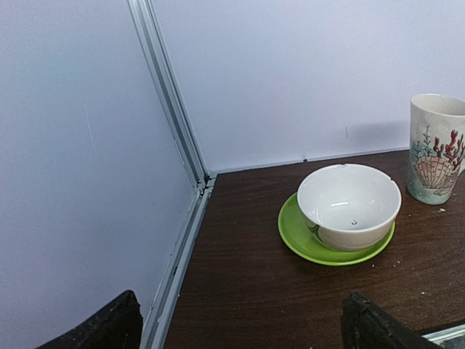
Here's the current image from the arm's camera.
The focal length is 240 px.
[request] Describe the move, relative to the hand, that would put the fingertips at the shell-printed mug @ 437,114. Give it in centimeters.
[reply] right: 22.4 / up: 7.1 / forward: 16.1
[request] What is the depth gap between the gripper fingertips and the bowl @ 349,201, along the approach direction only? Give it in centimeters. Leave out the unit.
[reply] 19.4
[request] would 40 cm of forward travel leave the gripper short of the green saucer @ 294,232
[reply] no
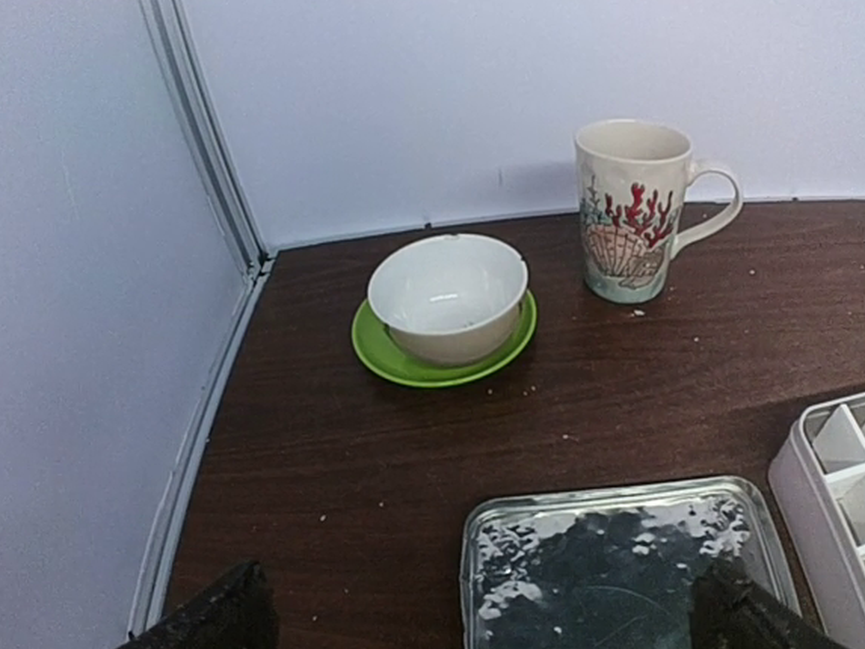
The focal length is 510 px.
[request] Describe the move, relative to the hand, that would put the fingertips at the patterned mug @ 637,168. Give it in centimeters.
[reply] right: 10.9 / up: 5.6 / forward: 28.9
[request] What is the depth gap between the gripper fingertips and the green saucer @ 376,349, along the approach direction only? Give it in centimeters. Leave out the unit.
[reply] 29.1
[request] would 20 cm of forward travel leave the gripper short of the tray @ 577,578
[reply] no
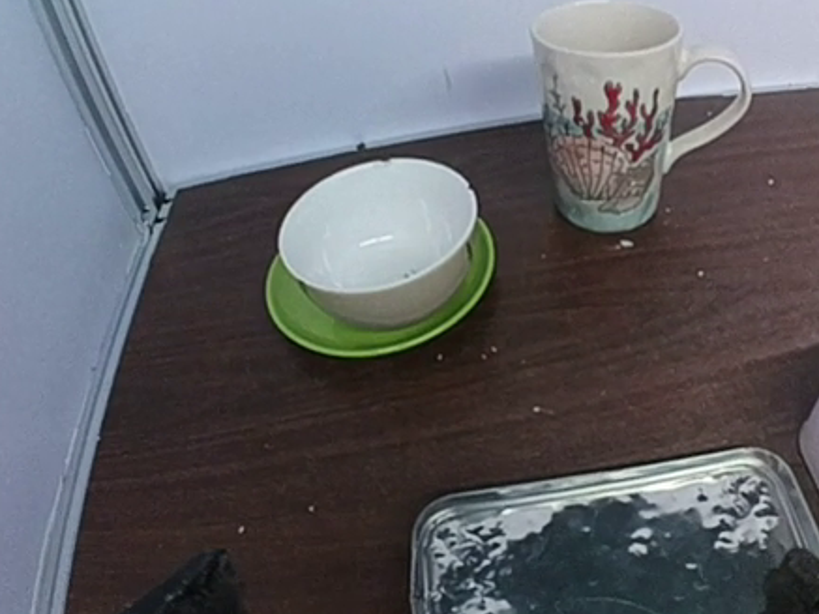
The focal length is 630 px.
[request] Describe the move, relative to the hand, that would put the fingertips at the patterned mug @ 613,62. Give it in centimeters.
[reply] right: 6.0 / up: 5.4 / forward: 28.7
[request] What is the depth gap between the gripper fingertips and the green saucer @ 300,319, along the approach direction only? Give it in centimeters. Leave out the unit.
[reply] 26.7
